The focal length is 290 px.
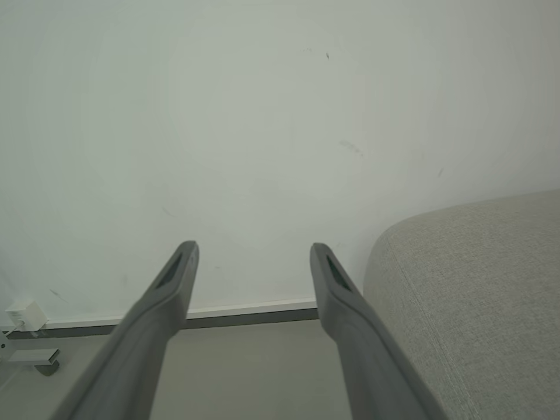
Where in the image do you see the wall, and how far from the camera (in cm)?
[235, 116], 55.5 cm

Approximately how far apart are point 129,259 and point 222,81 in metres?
0.50

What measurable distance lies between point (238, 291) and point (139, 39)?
1.932ft

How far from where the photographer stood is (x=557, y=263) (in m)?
0.28

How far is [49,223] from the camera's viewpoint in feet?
2.25

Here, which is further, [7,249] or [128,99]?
[7,249]

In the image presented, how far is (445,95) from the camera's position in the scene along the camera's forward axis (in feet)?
1.70

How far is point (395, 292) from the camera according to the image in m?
0.37

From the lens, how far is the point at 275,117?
55.2 cm

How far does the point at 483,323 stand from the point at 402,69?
1.381ft

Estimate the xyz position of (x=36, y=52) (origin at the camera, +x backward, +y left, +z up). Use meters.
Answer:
(-0.529, 0.483, 0.316)

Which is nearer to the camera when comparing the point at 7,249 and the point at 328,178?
the point at 328,178

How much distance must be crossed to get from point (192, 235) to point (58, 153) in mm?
354

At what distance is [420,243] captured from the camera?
39.5 cm

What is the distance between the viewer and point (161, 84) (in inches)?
21.31

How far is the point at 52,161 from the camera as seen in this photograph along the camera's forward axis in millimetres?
618

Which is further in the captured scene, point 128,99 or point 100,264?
point 100,264

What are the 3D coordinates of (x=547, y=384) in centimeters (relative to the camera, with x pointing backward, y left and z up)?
(-19.6, -19.3, -12.5)

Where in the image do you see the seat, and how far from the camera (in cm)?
[515, 291], 27.1 cm
